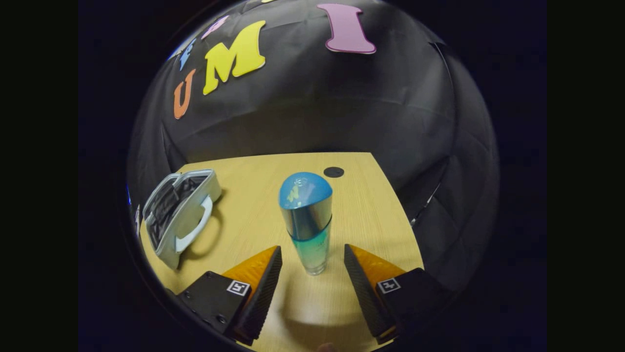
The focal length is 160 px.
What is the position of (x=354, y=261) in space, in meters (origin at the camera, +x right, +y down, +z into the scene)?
(0.038, 0.068, 0.121)

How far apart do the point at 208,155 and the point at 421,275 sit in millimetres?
911

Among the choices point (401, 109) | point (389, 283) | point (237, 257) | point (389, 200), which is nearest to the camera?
point (389, 283)

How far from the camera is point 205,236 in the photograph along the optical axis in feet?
0.948

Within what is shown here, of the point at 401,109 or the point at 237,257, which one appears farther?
the point at 401,109

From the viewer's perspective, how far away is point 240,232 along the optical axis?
30.1 cm

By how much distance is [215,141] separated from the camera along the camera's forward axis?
0.638m

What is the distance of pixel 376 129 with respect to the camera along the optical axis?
1.800ft

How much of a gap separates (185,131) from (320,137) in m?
0.712

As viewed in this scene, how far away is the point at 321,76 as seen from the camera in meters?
0.432

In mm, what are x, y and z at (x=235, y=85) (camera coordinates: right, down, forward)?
(-298, -475, 458)

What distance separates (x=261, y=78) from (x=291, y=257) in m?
0.653

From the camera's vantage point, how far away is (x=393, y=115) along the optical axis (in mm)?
496

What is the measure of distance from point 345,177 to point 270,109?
410 mm

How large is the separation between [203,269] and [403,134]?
795mm

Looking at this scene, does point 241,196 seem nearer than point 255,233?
No

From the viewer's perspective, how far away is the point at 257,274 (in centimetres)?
9.9

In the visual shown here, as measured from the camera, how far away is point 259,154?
2.213 ft

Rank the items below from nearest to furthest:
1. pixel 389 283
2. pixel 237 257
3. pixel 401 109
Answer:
1. pixel 389 283
2. pixel 237 257
3. pixel 401 109

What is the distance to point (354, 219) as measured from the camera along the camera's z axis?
31.0cm

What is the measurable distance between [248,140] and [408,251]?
703 mm

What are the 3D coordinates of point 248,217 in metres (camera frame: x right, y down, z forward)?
(-0.136, 0.069, 0.337)
